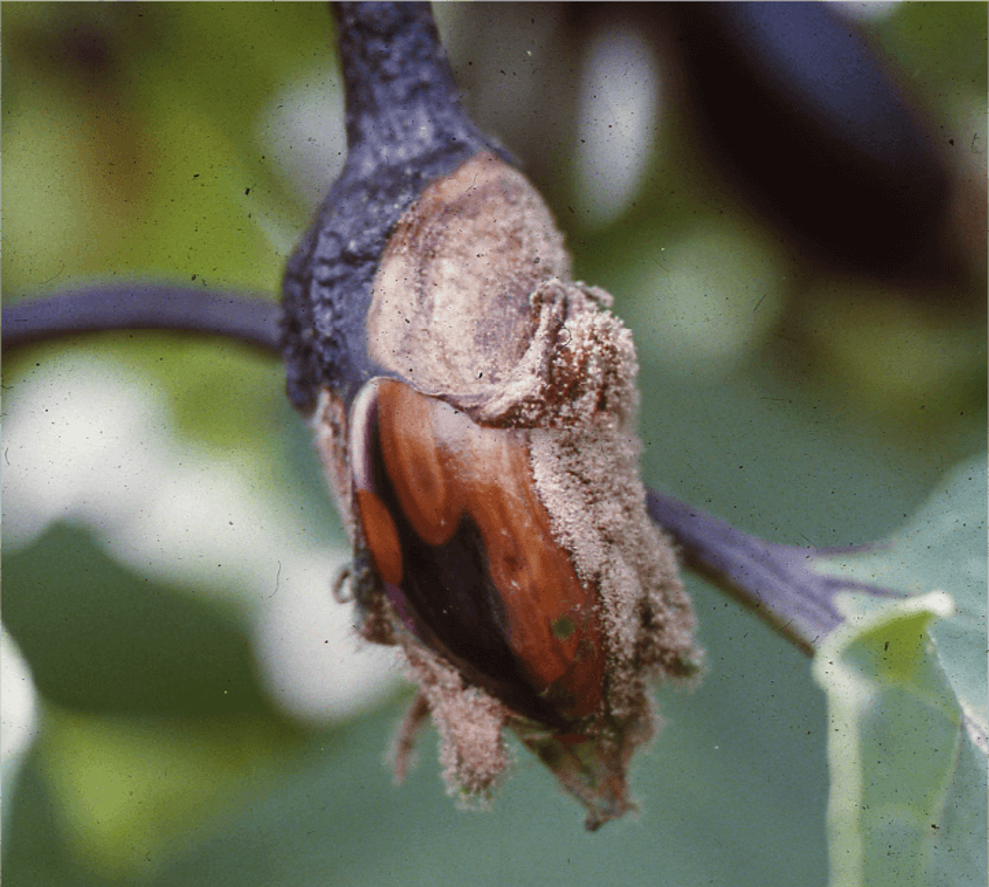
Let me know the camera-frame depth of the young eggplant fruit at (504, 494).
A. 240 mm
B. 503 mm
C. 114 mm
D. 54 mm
C
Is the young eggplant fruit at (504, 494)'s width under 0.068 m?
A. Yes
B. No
A
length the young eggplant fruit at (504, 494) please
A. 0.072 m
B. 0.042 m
A
